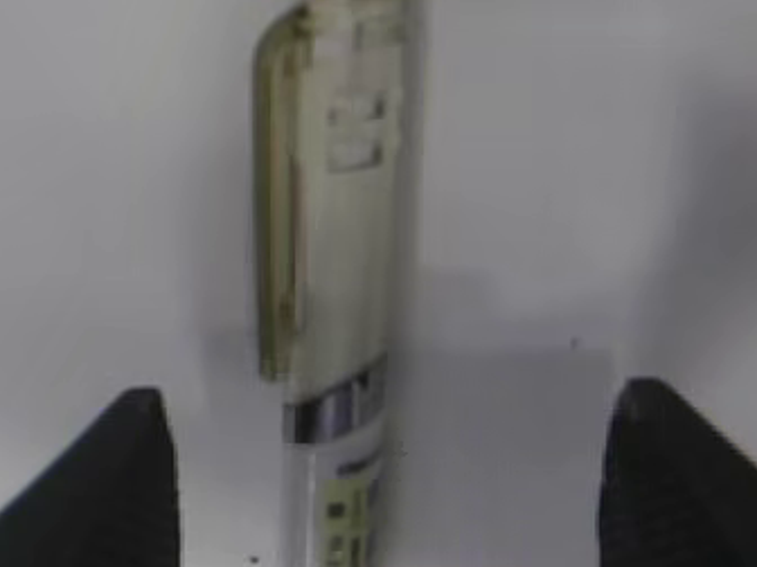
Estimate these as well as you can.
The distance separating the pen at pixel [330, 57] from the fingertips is 4.0 cm.
